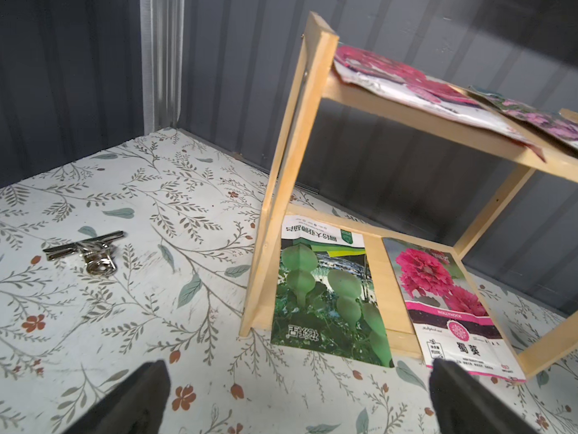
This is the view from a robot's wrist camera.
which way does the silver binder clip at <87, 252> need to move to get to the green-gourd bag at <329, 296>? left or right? right
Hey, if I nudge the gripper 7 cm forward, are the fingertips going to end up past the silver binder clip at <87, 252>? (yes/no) no
